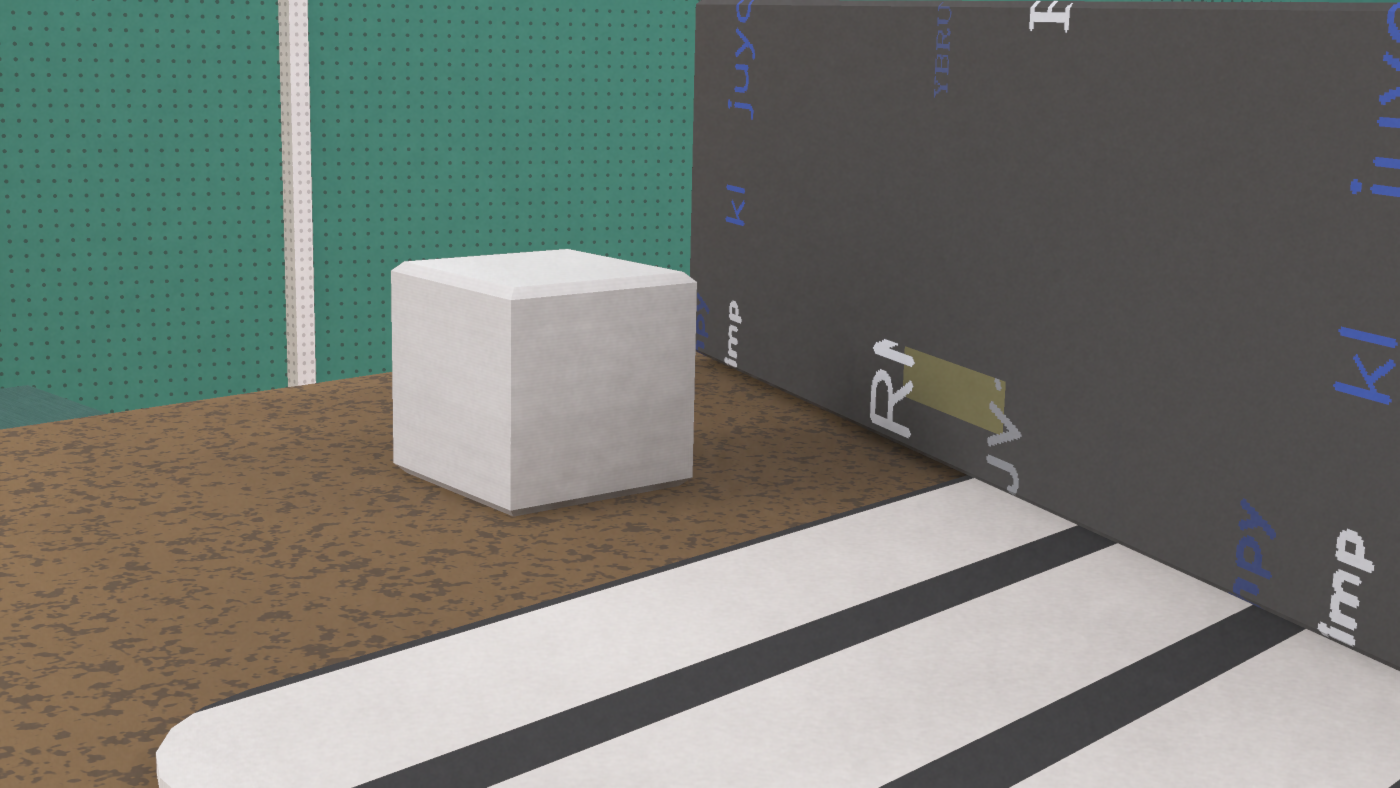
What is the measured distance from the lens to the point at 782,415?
279mm

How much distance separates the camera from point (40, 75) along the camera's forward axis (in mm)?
2830

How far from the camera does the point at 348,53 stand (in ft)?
9.83

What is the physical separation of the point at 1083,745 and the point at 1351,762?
22 millimetres

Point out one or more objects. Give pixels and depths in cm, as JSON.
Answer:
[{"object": "block", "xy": [543, 377], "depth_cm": 21.7}]

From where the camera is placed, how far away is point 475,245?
314.0cm

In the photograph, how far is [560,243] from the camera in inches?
125.78

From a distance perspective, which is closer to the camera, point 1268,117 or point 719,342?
point 1268,117

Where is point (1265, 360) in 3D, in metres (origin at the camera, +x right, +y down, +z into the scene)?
(0.058, -0.003, 0.182)

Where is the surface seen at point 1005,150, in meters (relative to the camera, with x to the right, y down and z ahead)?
(0.038, -0.030, 0.224)

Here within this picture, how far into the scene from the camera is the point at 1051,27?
0.21m

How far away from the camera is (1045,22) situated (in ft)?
0.70

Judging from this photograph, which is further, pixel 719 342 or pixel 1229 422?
pixel 719 342

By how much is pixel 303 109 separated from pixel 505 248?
0.43 meters

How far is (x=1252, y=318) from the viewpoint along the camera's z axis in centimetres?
18.4

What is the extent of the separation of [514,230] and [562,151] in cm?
16.3

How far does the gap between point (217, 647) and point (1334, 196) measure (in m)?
0.12

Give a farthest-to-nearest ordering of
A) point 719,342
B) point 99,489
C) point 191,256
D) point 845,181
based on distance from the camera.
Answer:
point 191,256 > point 719,342 > point 845,181 > point 99,489
